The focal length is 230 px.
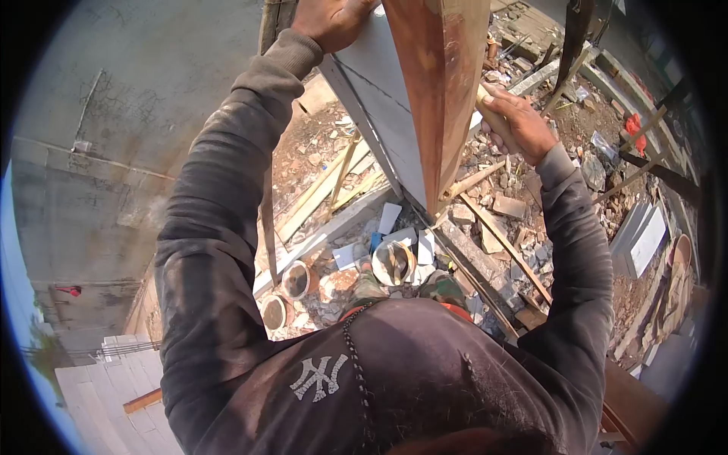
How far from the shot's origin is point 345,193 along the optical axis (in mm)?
1784

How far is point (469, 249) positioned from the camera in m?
1.209

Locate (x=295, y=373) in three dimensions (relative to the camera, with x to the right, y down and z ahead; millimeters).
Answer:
(-67, 150, 204)

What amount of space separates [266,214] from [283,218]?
47.44 inches

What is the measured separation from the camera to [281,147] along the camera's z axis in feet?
6.859

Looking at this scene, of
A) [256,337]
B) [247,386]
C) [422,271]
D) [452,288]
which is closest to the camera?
[247,386]

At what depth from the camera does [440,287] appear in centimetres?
80.4

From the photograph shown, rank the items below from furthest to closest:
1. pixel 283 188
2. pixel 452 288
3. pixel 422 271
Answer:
1. pixel 283 188
2. pixel 422 271
3. pixel 452 288

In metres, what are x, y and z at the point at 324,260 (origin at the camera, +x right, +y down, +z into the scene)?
(-0.245, 0.221, 1.624)

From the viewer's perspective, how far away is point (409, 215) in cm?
149.2

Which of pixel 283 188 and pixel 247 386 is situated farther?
pixel 283 188

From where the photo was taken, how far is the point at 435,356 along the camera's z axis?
9.11 inches

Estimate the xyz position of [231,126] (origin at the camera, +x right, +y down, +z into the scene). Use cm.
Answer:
(-13.2, -10.6, 19.9)

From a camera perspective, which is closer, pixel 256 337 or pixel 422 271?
pixel 256 337

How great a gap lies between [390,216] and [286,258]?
2.587ft

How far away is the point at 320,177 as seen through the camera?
1.870m

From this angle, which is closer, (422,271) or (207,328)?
(207,328)

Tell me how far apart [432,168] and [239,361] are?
45.5 cm

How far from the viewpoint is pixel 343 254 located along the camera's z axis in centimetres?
148.8

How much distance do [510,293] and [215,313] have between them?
1.404 metres

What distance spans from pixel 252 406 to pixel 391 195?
1.415 meters

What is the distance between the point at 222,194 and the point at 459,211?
1.317m

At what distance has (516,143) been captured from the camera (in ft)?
0.926
